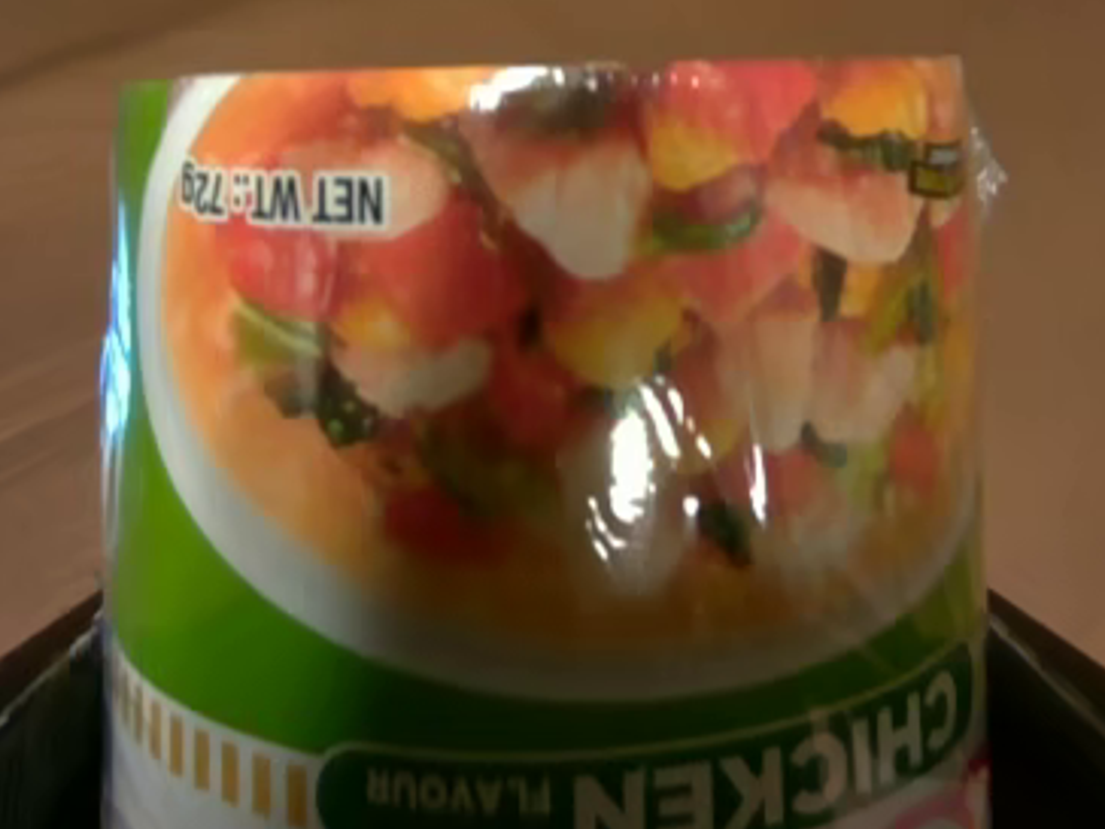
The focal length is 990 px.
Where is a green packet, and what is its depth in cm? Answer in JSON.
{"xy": [544, 466], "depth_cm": 6.0}
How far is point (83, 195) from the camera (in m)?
0.435
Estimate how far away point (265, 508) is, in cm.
6.2
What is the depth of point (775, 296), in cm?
6.3
